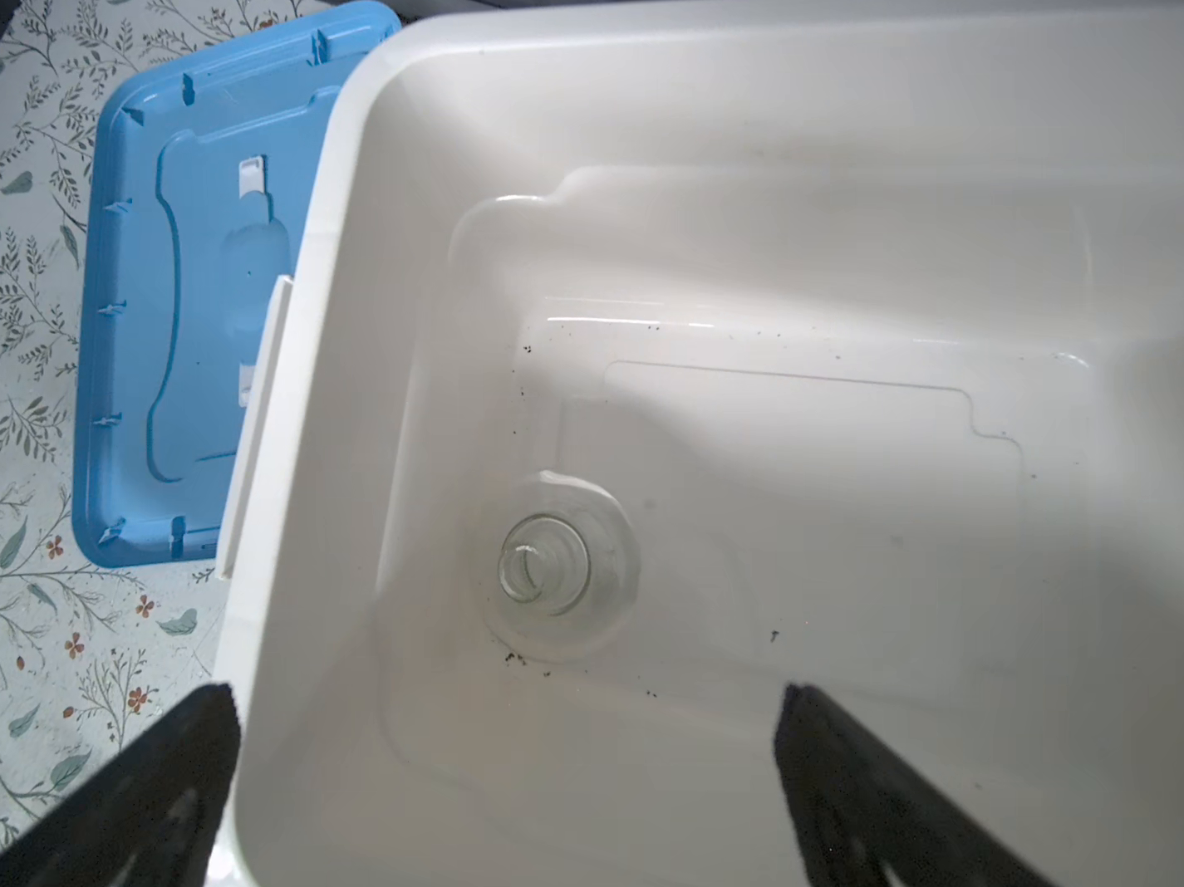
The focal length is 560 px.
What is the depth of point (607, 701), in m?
0.277
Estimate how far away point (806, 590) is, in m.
0.266
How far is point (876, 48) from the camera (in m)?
0.148
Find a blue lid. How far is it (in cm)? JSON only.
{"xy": [213, 126], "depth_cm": 40.1}
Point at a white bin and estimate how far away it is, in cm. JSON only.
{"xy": [872, 271], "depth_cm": 24.3}
